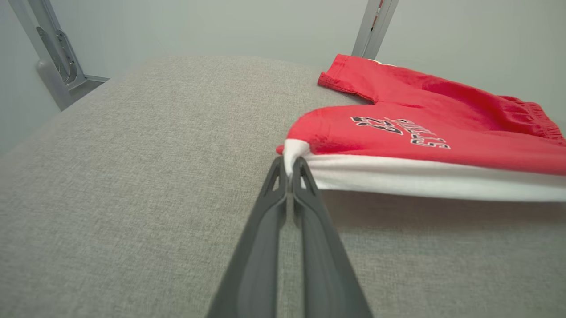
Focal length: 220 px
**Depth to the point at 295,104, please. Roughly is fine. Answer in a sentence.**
The depth is 264 millimetres.

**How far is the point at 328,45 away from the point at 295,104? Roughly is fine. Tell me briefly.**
Around 471 millimetres, point to point.

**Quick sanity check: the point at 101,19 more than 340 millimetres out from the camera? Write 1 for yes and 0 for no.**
1

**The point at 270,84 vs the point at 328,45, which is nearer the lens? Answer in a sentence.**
I'd say the point at 270,84.

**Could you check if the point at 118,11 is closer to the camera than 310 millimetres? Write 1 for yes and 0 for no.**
0

